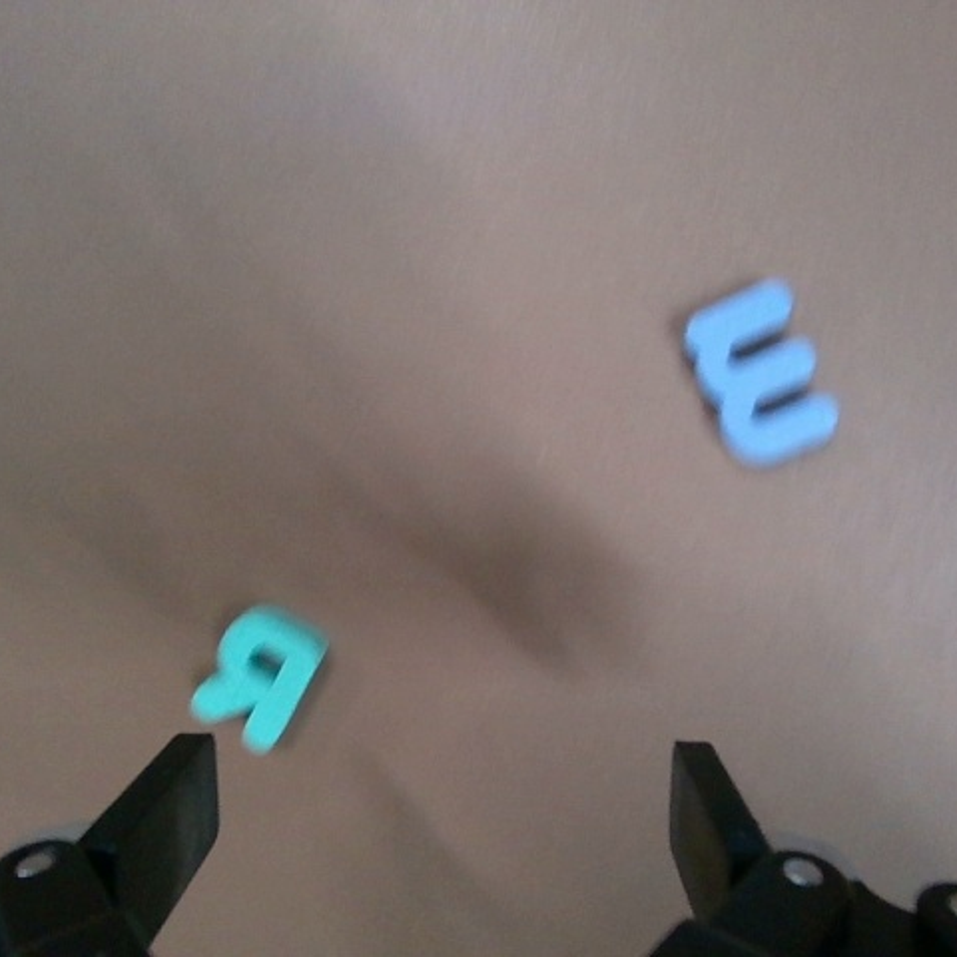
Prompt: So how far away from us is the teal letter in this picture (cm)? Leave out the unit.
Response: 20.0

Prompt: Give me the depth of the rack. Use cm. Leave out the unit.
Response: Not visible

